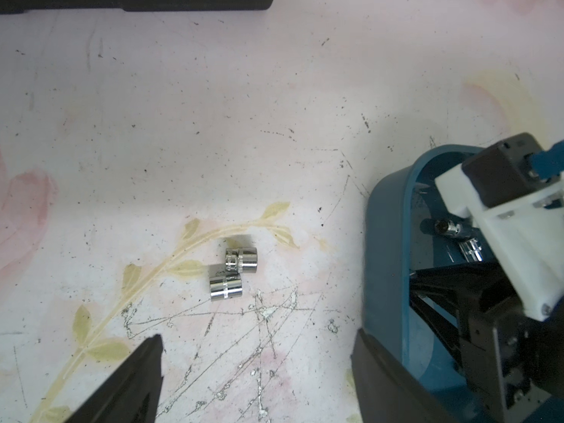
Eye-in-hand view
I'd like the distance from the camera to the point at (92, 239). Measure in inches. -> Approximately 7.3 in
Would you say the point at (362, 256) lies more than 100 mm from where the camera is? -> Yes
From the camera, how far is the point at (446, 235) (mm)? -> Approximately 278 mm
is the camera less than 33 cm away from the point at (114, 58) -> Yes
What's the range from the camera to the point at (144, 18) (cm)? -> Approximately 20.5 cm
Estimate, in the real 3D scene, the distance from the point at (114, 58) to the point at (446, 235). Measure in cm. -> Approximately 34.5 cm
